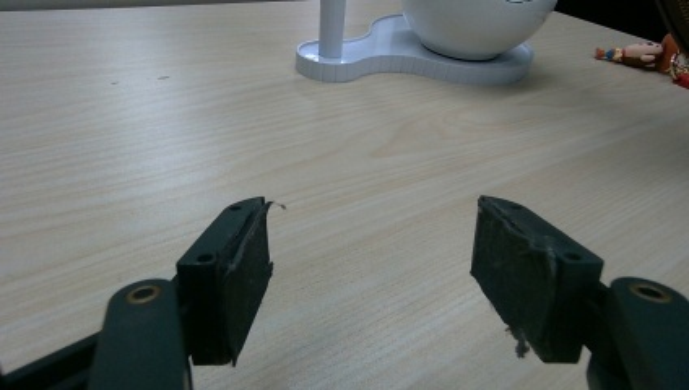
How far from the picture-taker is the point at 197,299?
6.6 centimetres

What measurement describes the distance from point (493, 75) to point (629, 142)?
0.386ft

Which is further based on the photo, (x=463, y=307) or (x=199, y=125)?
(x=199, y=125)

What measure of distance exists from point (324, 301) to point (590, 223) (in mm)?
153

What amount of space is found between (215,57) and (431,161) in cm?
21.2

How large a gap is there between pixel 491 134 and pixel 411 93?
75 mm

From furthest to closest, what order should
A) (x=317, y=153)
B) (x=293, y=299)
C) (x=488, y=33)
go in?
(x=488, y=33) > (x=317, y=153) > (x=293, y=299)

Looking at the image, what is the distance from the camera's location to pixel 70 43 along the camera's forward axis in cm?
30.1

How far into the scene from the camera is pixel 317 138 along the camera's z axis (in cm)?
22.5

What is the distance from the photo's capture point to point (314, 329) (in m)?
0.13

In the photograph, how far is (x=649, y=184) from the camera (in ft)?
0.73

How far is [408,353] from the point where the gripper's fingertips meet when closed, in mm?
52

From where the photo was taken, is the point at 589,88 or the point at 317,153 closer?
the point at 317,153

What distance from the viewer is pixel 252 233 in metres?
0.08

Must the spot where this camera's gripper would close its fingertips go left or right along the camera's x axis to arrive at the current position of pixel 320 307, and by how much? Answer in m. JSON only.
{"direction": "left", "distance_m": 0.019}

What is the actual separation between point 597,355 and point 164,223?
0.526 feet

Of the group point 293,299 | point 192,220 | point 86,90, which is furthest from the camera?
point 86,90

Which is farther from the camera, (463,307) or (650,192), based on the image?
(650,192)

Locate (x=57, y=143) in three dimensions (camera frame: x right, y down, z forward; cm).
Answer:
(-16.0, -2.9, 19.5)

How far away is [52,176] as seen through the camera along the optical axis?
0.17 metres

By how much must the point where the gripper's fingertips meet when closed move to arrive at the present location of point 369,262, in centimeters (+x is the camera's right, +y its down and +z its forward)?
(0.1, 2.2, 4.1)

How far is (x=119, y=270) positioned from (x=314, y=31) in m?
0.33

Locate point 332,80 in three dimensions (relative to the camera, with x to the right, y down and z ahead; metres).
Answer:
(-0.010, -0.095, 0.291)

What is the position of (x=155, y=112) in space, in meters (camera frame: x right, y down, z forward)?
(-0.124, -0.054, 0.230)

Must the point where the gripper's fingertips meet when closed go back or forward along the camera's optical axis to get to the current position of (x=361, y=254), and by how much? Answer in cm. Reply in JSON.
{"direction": "forward", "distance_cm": 4.4}

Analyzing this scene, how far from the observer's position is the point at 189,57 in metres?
0.30

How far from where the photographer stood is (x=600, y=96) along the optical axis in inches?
12.86
